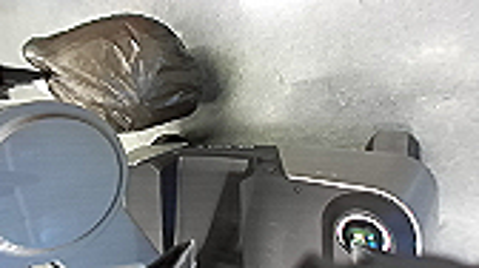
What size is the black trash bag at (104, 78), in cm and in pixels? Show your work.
True span ≈ 29.4 cm
Opposite edges: (52, 93), (189, 54)
Span in the image = √((189 − 52)² + (93 − 54)²) = 142 px
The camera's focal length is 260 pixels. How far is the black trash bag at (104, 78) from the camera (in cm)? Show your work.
Depth = focal length × true span ÷ span in the image = 260 × 29.4 ÷ 142 = 53.8 cm
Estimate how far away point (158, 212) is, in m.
0.514
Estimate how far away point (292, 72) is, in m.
0.587
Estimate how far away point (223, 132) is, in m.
0.722
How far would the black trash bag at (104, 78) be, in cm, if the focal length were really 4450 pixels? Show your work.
Depth = focal length × true span ÷ span in the image = 4450 × 29.4 ÷ 142 = 921.3 cm
